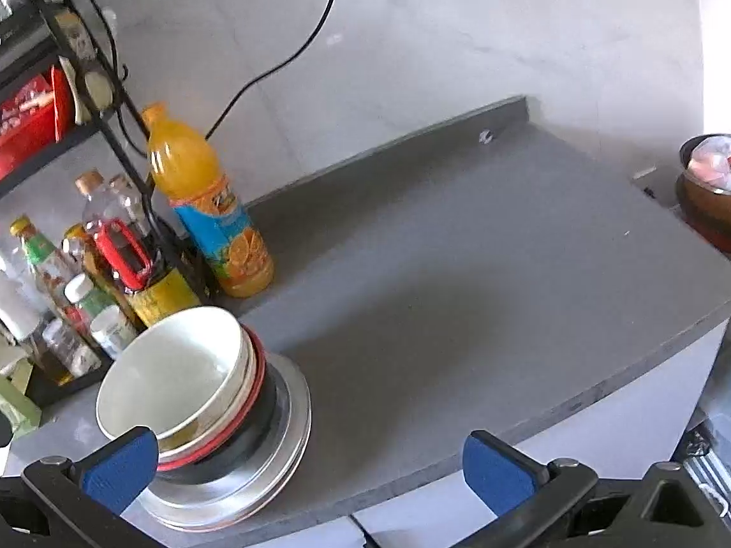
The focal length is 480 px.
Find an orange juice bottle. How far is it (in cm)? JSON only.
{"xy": [191, 177], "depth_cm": 53.0}
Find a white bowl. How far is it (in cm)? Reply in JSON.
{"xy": [173, 381], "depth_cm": 45.3}
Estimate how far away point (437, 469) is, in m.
0.387
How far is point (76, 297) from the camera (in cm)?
58.2
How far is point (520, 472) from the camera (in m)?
0.095
